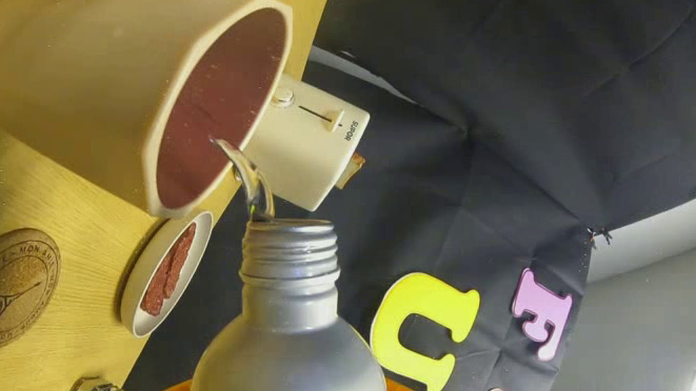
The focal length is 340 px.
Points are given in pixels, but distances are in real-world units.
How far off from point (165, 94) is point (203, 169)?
7.0 centimetres

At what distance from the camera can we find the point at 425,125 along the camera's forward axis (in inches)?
41.92

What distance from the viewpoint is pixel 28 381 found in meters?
0.146

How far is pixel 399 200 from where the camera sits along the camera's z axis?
0.915m

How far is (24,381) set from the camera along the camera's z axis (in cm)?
14.0

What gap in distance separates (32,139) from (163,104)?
0.204 ft

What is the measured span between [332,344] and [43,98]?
0.114 metres

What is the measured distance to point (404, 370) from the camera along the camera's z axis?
74.6 cm

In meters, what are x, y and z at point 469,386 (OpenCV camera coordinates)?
(0.384, 0.604, 0.812)

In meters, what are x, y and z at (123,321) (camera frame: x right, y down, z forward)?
(-0.232, 0.146, 0.281)

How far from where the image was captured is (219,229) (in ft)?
2.287

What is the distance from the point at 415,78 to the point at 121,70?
1.033m

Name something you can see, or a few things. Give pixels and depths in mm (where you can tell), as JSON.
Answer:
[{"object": "round cork coaster", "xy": [7, 287], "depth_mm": 116}, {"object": "silver bottle", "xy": [286, 357], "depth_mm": 82}, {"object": "small white dish", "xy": [165, 274]}, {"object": "cream wooden cup", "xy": [107, 85], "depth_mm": 59}]

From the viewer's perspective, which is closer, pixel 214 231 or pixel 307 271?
pixel 307 271

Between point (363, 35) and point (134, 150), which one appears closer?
point (134, 150)

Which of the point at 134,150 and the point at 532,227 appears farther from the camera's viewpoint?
the point at 532,227

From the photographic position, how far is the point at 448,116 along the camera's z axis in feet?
3.529

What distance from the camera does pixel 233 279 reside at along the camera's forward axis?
0.671 metres
